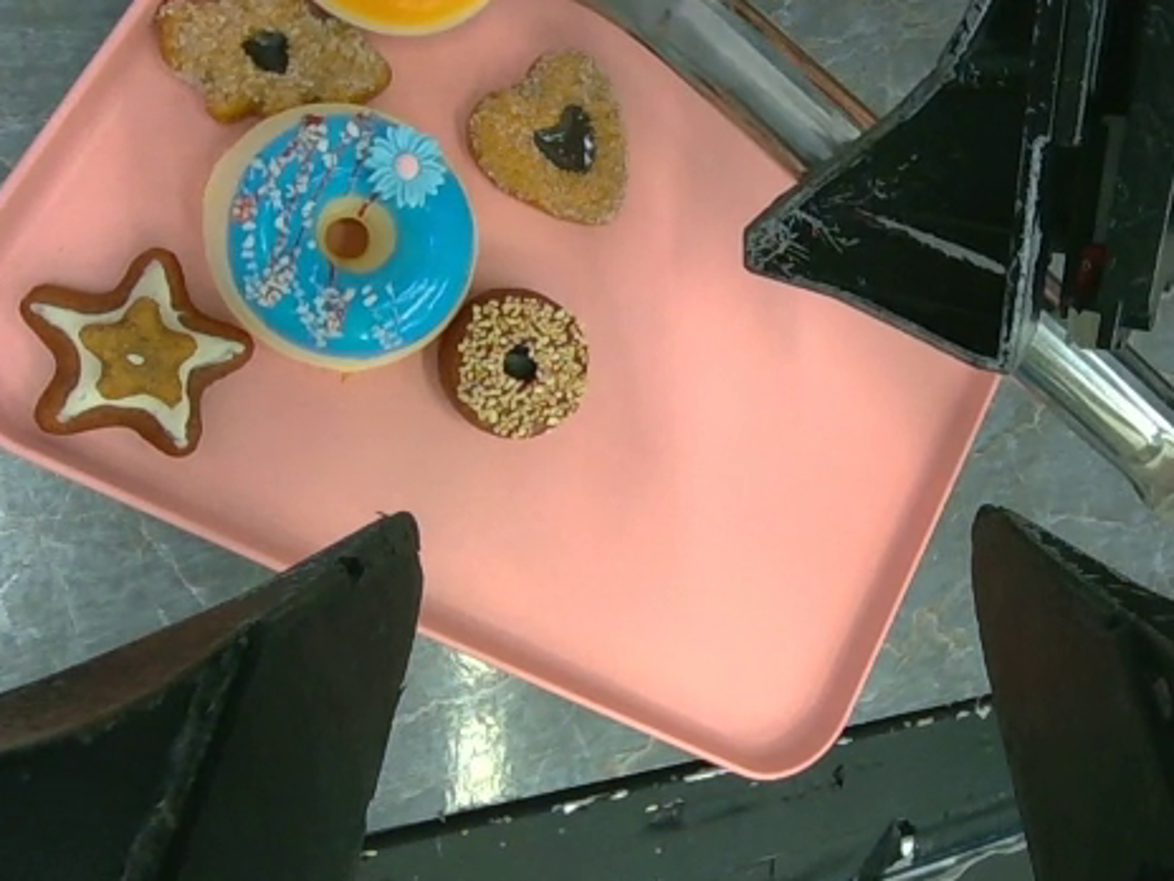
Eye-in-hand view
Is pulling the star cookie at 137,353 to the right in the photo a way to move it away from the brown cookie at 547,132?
No
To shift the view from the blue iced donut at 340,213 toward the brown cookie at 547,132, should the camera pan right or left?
Right
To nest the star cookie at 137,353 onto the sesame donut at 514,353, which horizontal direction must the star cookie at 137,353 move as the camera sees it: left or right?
Right
